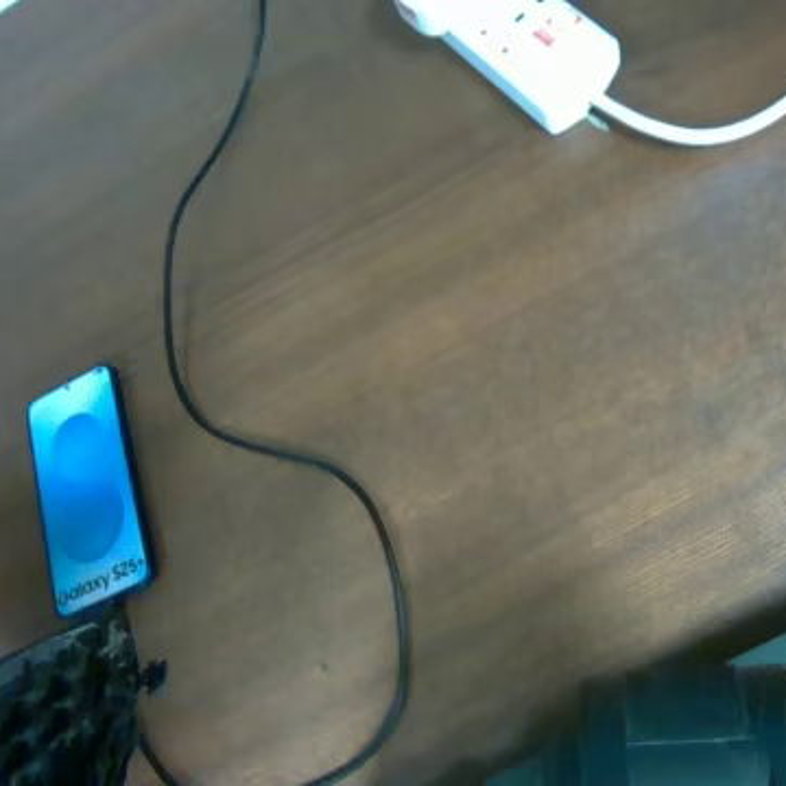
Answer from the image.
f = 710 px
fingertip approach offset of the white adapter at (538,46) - 42.1 centimetres
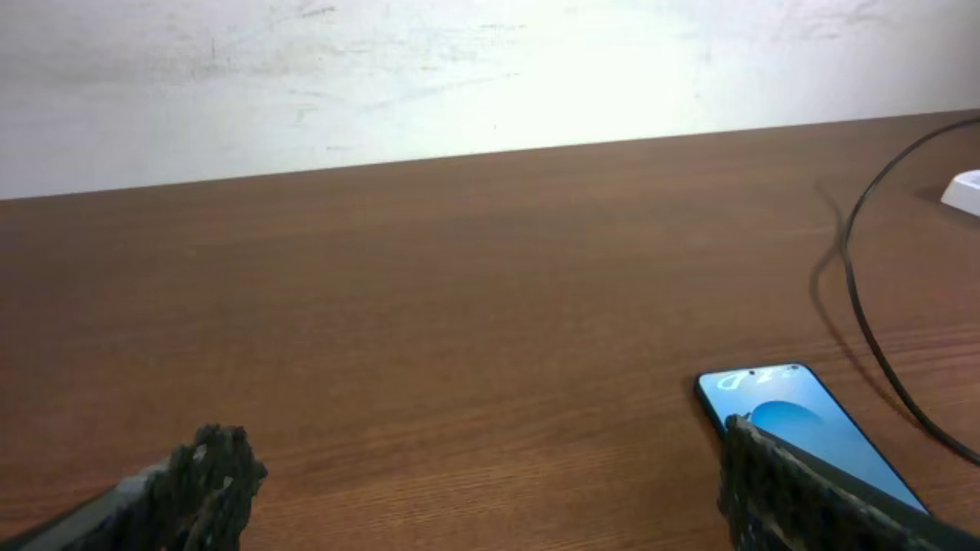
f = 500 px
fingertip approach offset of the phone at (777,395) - 16.4 centimetres
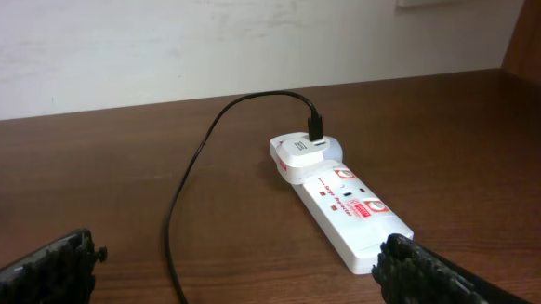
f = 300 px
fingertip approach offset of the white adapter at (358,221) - 14.9 centimetres
